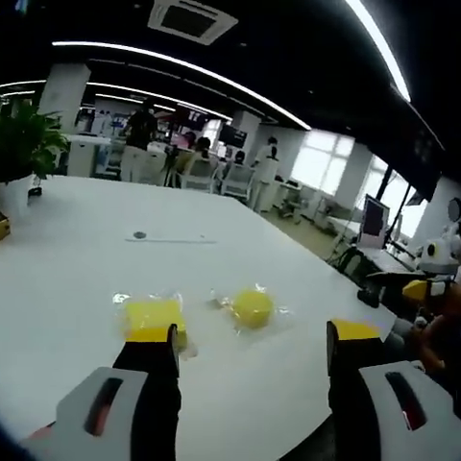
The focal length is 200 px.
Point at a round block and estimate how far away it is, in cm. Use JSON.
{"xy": [252, 307], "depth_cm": 36.8}
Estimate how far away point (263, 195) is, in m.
4.037
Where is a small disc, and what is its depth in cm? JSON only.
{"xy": [139, 234], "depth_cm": 52.0}
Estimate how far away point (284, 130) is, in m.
6.089
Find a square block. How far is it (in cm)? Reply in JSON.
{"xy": [152, 318], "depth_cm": 25.4}
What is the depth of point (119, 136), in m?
2.218
